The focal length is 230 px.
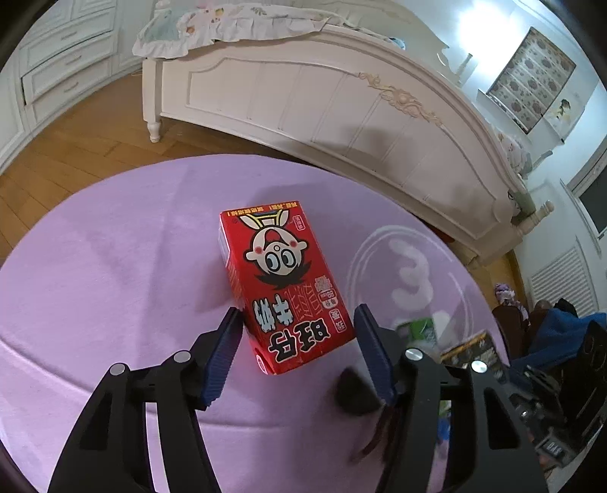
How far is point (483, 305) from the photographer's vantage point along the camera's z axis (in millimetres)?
206

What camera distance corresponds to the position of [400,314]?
16.6 cm

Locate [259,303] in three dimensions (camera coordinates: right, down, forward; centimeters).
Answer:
(-1.8, 2.4, 10.6)

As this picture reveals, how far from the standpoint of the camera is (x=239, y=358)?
0.119 meters

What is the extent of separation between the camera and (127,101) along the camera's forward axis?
3.232 ft

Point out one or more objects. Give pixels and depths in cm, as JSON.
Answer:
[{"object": "white bed footboard", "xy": [342, 106], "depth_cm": 67.0}, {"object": "round purple rug", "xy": [114, 266], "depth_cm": 11.3}, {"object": "red milk carton", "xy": [283, 284], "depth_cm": 11.4}]

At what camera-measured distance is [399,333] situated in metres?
0.151

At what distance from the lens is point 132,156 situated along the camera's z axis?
81.1 cm

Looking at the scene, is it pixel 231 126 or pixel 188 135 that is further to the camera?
pixel 188 135

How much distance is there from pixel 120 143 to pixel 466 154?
60.31 inches

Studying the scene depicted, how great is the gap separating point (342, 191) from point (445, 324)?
6.16 inches

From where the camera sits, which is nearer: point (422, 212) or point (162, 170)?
point (162, 170)

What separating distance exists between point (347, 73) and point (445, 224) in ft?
2.639

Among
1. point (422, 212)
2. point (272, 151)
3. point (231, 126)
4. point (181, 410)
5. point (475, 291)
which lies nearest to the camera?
point (181, 410)

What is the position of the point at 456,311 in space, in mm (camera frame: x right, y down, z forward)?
(156, 57, 187)

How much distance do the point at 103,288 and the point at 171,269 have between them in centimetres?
4.9

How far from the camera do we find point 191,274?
0.130 meters

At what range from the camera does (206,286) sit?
13.1cm
